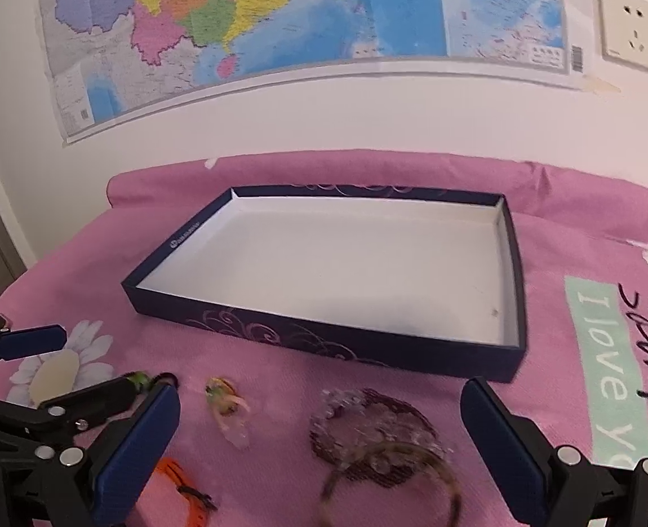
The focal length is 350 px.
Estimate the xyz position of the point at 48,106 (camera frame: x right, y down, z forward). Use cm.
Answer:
(-64.4, -38.8, 56.1)

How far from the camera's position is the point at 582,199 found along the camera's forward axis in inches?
11.80

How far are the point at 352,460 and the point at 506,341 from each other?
119 mm

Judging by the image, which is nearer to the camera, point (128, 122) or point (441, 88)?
point (441, 88)

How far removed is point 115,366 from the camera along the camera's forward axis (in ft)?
0.72

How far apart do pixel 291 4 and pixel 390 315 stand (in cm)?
36.4

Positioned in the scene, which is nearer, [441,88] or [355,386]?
[355,386]

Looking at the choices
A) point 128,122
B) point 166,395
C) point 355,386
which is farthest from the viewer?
point 128,122

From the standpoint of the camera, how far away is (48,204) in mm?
792

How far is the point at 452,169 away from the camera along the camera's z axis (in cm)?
35.4

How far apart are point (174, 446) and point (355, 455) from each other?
10.3cm

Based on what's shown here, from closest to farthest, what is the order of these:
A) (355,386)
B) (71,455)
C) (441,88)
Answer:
(71,455), (355,386), (441,88)

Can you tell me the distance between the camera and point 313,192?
1.168 feet

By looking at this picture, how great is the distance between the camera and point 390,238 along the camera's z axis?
0.30m

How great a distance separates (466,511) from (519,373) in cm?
8.8

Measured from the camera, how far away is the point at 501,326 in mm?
202

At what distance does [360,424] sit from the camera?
156mm

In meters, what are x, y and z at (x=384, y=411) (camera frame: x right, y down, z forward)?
(0.030, 0.073, 0.158)

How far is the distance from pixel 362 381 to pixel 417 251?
0.13 metres

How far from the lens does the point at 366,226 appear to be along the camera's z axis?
0.32 m

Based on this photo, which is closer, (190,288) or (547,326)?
(547,326)

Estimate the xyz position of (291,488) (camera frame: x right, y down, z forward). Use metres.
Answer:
(-0.015, 0.106, 0.138)

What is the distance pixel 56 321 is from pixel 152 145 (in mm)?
360
